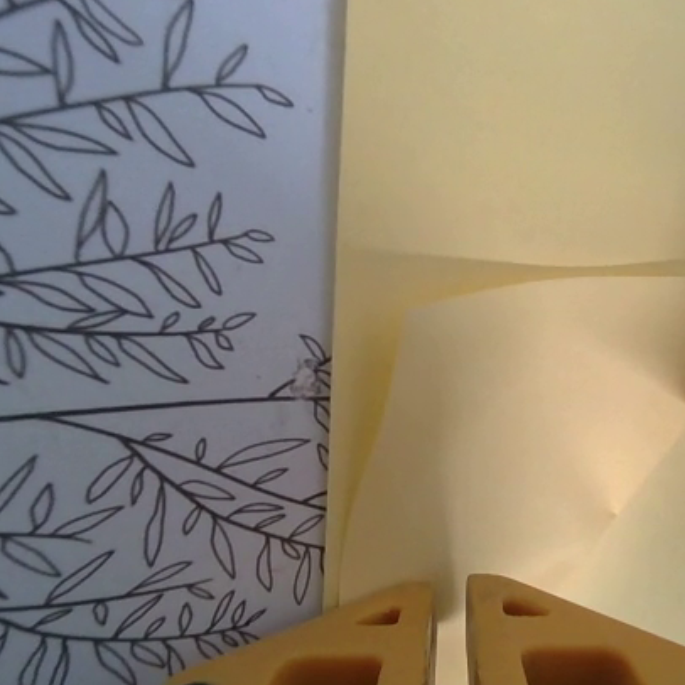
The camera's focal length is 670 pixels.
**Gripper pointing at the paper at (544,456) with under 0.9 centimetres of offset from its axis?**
No

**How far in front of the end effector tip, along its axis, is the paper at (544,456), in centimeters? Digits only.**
1.4

